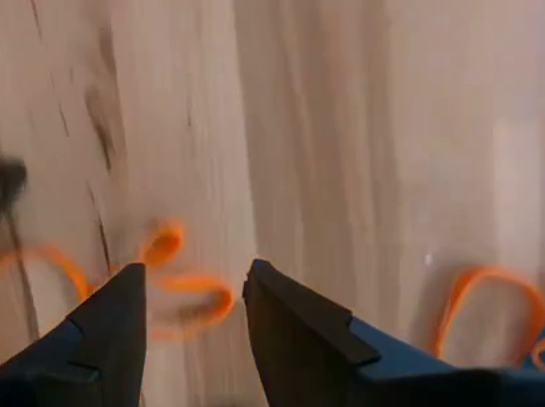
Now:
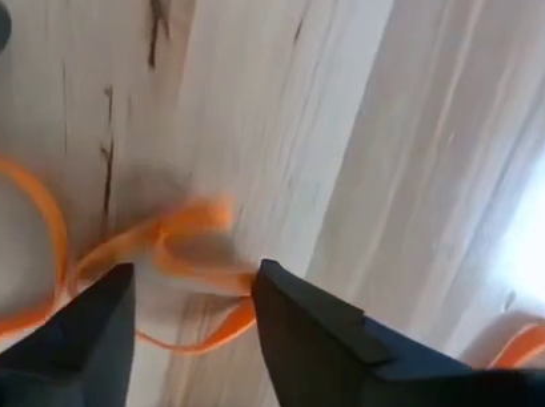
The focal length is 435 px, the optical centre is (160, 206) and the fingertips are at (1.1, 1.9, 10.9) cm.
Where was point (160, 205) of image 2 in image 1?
[139, 244]
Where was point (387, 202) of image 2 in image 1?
[295, 204]
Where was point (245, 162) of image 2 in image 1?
[185, 202]
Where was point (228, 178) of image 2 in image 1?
[177, 216]
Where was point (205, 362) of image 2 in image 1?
[210, 359]
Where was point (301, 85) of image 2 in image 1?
[203, 149]
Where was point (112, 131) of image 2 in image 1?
[98, 211]
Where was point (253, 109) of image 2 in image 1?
[178, 172]
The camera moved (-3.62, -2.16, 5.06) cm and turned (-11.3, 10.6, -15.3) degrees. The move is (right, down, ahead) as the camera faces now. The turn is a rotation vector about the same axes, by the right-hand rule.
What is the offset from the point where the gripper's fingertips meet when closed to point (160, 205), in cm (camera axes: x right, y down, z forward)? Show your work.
Match in image 1: (139, 244)
Lens distortion: small
Corrected for the turn = (139, 244) rotated by (11.3, -10.6, 15.3) degrees = (59, 140)
Shift in x = 59 - 160 = -101 px
Pixels from centre = 59 - 160 = -101 px
Depth = (focal length × move right - pixels from centre × move ahead) / shift = (435 × (-3.62) - (-101) × 5.06) / (-101) = (-1574.7 - (-511.06)) / (-101) = -1063.64 / (-101) = 10.5 cm
Right of the camera = (x - centre x) × depth / focal length = (160 - 160) × 10.5 / 435 = 0.0 cm
Down from the camera = (y - centre y) × depth / focal length = (205 - 206) × 10.5 / 435 = 0.0 cm
Offset = (right, down, depth) - fingertips = (0.0, 0.0, 10.5) - (1.1, 1.9, 10.9) = (-1.1, -1.9, -0.4) cm
Between the fingers? no
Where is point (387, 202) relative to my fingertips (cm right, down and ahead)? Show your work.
Match in image 1: (295, 204)
Lens distortion: small
Corrected for the turn = (295, 204) rotated by (11.3, -10.6, 15.3) degrees = (220, 144)
Shift in x = 220 - 387 = -167 px
Pixels from centre = 220 - 160 = 60 px
Depth = (focal length × move right - pixels from centre × move ahead) / shift = (435 × (-3.62) - 60 × 5.06) / (-167) = (-1574.7 - 303.6) / (-167) = -1878.3 / (-167) = 11.2 cm
Right of the camera = (x - centre x) × depth / focal length = (387 - 160) × 11.2 / 435 = 5.8 cm
Down from the camera = (y - centre y) × depth / focal length = (202 - 206) × 11.2 / 435 = -0.1 cm
Offset = (right, down, depth) - fingertips = (5.8, -0.1, 11.2) - (1.1, 1.9, 10.9) = (4.7, -2.0, 0.3) cm
Between the fingers? maybe
